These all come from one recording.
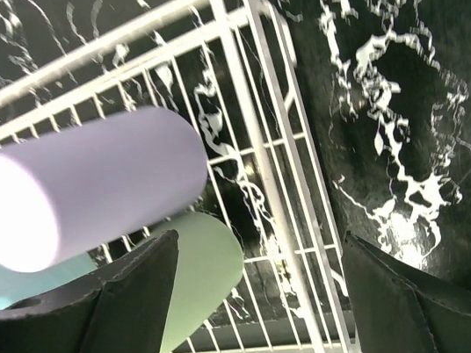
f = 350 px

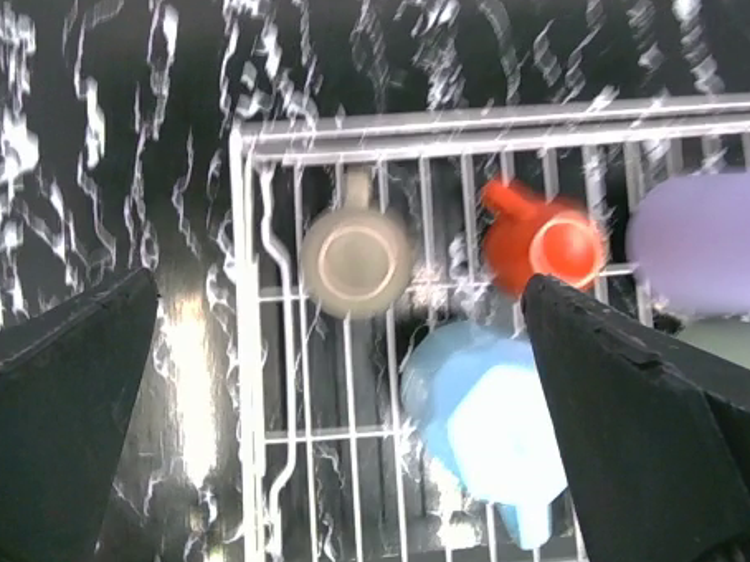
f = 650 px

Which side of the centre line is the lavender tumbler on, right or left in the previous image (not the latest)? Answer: Left.
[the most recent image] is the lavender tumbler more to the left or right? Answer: Right.
